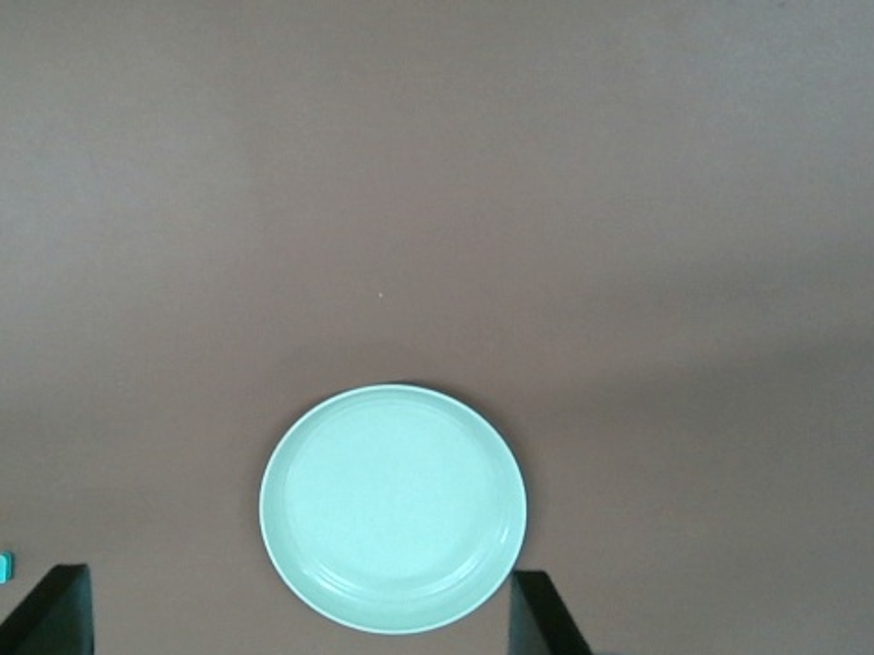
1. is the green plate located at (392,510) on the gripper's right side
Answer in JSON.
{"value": true}
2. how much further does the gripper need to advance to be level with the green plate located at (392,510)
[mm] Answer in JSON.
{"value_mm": 373}
